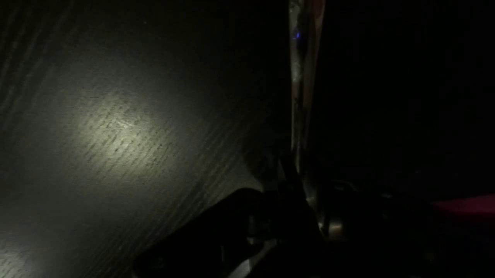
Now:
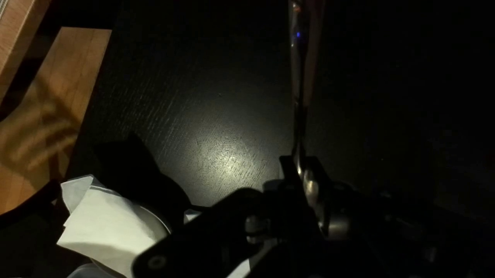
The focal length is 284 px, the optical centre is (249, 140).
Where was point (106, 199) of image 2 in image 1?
out of view
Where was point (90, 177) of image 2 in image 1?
out of view
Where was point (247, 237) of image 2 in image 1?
on the gripper
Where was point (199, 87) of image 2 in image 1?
out of view
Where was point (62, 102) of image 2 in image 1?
out of view
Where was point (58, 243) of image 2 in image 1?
out of view
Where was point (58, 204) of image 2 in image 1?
out of view
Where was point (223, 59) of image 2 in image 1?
out of view
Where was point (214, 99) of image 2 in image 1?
out of view
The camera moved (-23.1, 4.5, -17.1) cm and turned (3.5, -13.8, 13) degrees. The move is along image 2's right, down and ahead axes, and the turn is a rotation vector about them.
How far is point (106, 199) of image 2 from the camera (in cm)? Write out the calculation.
In image 1: out of view, so can't triangulate
Depth by eye: about 40.5 cm
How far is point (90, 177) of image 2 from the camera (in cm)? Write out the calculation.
In image 1: out of view, so can't triangulate
Depth by eye: about 42.2 cm
